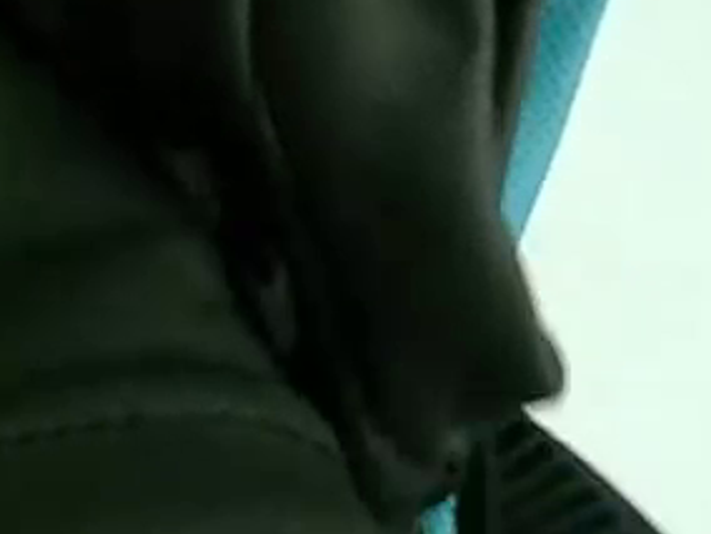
What's the depth to the point at [672, 419]? Roughly is fine. Answer: 22 centimeters
Estimate depth: the point at [589, 297]. Roughly is fine. Answer: 22 centimeters
Tell me how far into the scene the point at [612, 302] sits, measured from the camera. Roughly is fine. Answer: 22 centimeters
camera to the point at [614, 455] distance pls
Roughly is fine. Answer: 22 centimeters
Please determine how far apart the point at [662, 48] and the point at [614, 209] are. Roughly is fine. Answer: 3 centimeters
For this image, determine the depth of the point at [644, 317]. Roughly is fine. Answer: 22 centimeters
